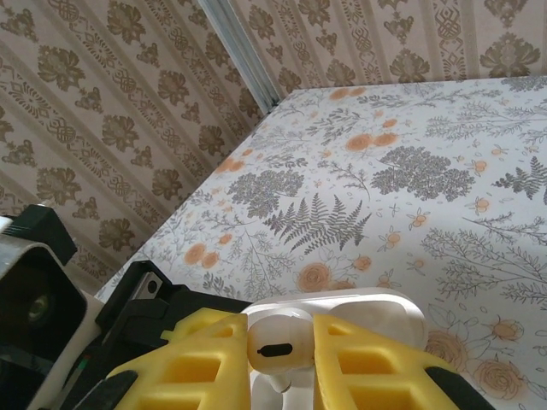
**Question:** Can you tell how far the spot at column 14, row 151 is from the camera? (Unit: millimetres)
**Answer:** 523 millimetres

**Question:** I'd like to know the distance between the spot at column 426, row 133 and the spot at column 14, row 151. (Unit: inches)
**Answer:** 24.6 inches

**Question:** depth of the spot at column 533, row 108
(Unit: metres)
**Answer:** 0.399 metres

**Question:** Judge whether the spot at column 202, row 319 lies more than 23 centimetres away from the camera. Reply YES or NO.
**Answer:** NO

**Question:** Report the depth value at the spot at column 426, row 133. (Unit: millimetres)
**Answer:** 456 millimetres

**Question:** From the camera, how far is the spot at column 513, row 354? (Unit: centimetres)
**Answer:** 24.7 centimetres

